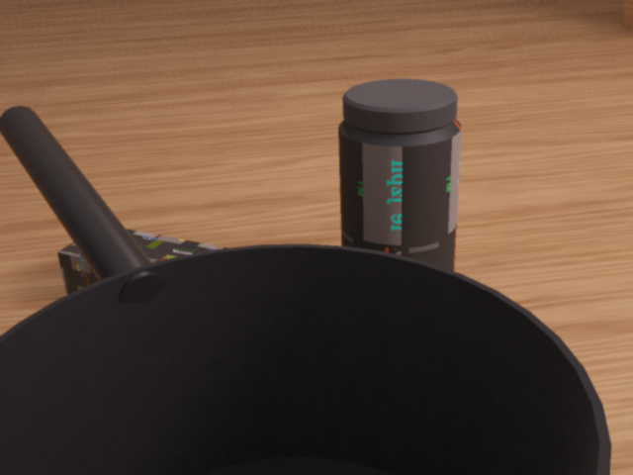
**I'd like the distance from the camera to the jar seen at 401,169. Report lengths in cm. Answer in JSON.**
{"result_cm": 41.6}

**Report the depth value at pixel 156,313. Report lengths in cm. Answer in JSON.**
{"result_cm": 31.4}

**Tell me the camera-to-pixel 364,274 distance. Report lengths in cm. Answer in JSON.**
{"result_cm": 31.4}

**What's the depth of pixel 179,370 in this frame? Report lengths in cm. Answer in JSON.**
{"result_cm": 32.9}

